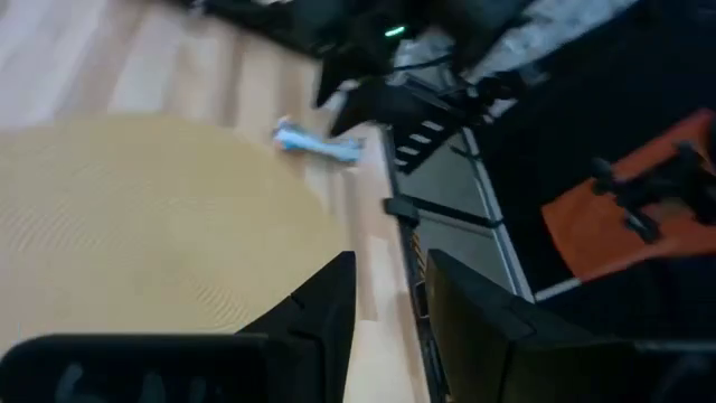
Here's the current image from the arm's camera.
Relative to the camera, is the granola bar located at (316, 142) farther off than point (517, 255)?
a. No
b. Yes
a.
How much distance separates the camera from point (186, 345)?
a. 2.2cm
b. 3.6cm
b.
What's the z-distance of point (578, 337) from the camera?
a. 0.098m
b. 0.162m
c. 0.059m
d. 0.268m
c.
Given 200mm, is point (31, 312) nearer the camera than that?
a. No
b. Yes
a.
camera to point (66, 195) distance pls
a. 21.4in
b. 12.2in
b.
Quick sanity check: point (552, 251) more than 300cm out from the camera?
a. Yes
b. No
b.
